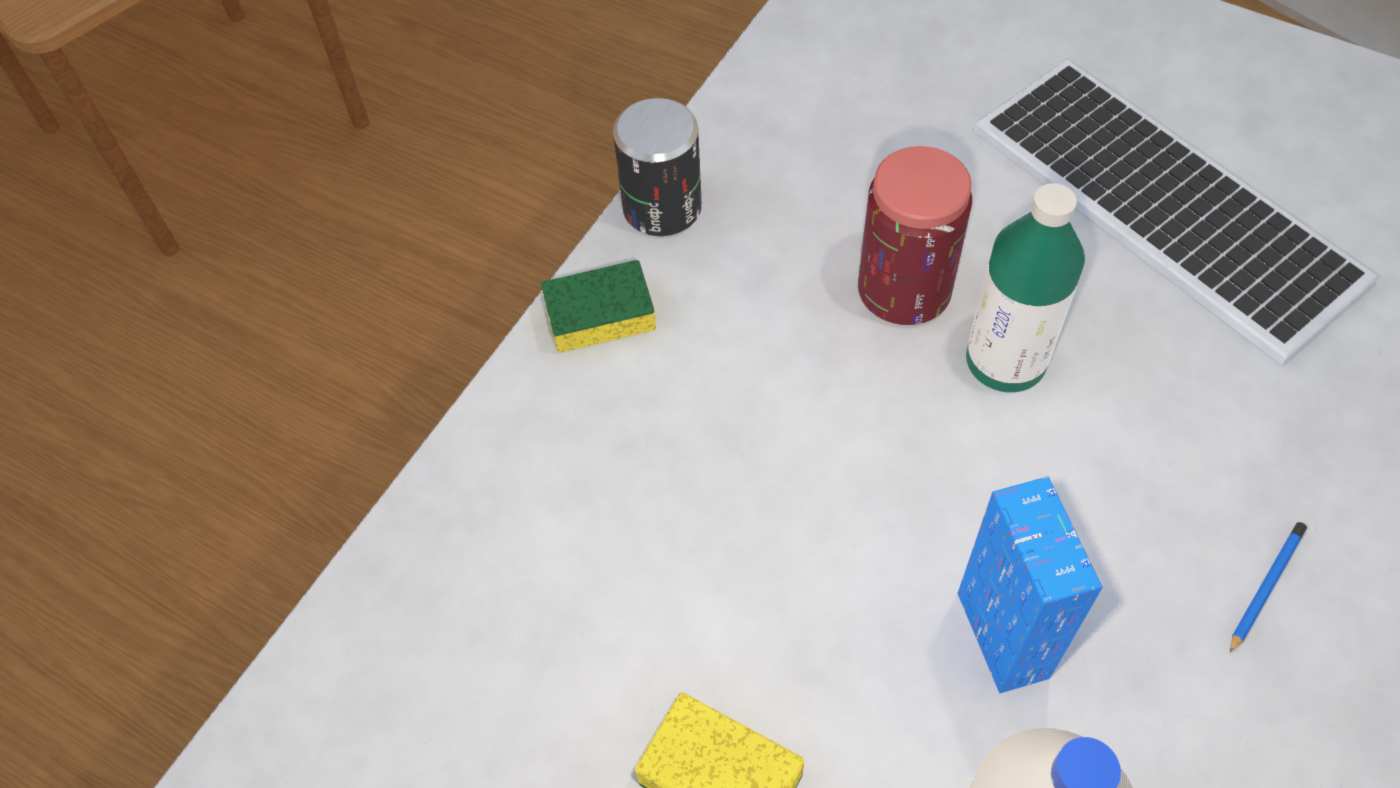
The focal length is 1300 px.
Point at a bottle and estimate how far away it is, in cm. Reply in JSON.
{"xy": [1026, 294], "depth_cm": 98.1}
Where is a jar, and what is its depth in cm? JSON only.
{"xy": [914, 234], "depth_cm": 102.5}
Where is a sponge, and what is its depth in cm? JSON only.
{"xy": [713, 753], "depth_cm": 90.5}
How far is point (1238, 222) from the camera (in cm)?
116.4
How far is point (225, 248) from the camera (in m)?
2.076
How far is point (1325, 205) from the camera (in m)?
1.191
